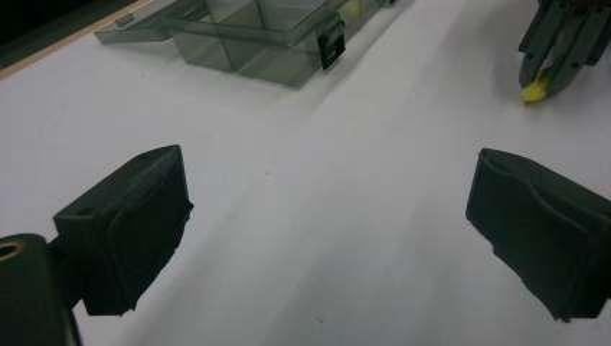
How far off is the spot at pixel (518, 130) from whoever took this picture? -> The camera is 6.5 inches from the spot at pixel (518, 130).
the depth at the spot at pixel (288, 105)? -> It's about 8.4 inches away.
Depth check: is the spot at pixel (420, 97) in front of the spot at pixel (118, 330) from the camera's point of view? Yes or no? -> no
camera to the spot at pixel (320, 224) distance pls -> Roughly 5.8 inches from the viewpoint.
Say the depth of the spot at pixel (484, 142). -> Maybe 6.4 inches.
